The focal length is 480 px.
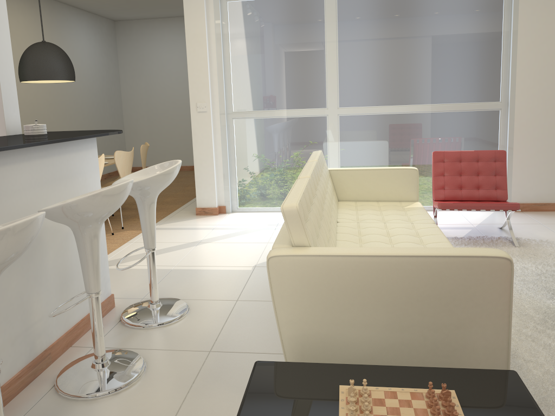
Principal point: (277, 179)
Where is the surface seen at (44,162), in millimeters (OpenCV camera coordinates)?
(-1262, -92, 2595)

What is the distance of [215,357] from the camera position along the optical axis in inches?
103

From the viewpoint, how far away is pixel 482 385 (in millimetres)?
1568

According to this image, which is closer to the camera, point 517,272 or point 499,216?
point 517,272

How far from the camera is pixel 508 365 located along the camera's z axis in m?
1.92

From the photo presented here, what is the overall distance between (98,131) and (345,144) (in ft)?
10.6

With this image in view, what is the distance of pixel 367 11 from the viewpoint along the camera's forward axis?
5537 mm

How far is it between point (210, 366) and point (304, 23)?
427 cm

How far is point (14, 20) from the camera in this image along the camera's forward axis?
699 centimetres

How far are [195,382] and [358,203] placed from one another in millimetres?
2357

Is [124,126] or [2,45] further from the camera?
[124,126]

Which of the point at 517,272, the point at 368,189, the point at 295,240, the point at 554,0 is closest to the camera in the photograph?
the point at 295,240

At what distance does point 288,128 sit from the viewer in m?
5.88

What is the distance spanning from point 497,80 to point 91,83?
23.2 feet

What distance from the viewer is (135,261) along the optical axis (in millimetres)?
4317

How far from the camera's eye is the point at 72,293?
2841mm

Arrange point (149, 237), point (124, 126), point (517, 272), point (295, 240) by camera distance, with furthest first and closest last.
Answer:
point (124, 126), point (517, 272), point (149, 237), point (295, 240)

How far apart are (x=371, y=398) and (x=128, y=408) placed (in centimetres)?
126

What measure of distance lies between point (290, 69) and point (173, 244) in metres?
2.50

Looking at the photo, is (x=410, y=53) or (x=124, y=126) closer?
(x=410, y=53)

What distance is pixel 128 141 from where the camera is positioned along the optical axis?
10.4m

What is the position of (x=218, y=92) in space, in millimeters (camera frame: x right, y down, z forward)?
(-725, -1061, 5861)

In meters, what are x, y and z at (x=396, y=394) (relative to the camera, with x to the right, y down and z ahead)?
(0.37, 0.67, 1.51)
